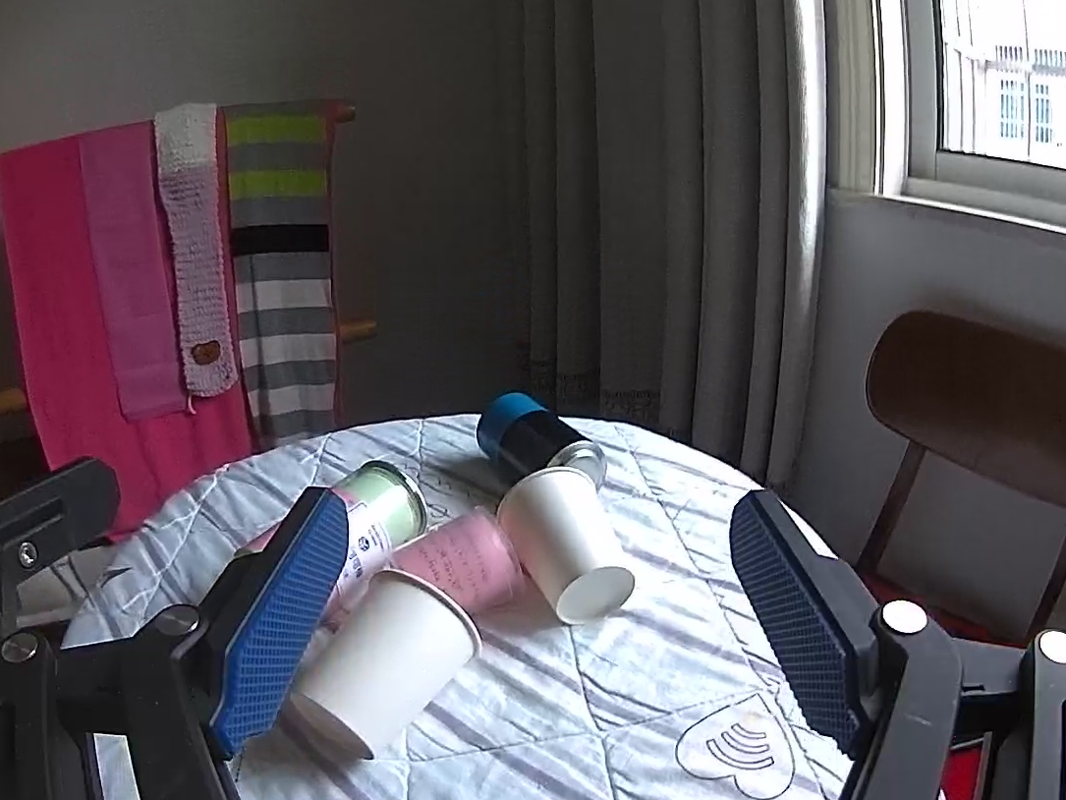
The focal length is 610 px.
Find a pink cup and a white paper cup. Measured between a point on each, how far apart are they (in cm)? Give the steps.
Pink cup: pixel (462, 557), depth ≈ 34.1 cm
White paper cup: pixel (555, 521), depth ≈ 36.1 cm
Difference across the image ≈ 5.8 cm
Depth difference = 36.1 - 34.1 = 2.0 cm
Straight-line distance = √(difference across the image² + depth difference²) = √(5.8² + 2.0²) = 6.1 cm
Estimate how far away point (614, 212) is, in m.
1.180
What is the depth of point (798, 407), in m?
0.896
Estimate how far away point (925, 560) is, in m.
0.731
